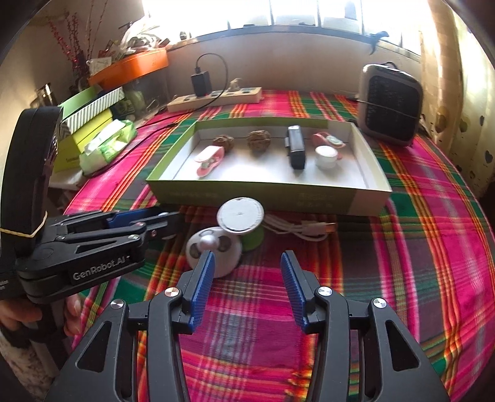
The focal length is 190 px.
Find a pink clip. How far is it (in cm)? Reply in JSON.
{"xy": [212, 155], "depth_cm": 21.7}
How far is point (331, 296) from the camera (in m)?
0.07
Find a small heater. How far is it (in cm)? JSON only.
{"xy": [390, 95], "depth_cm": 19.2}
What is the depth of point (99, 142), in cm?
28.2
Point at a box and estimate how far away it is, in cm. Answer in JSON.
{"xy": [263, 173], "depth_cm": 21.9}
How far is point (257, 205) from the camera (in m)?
0.15
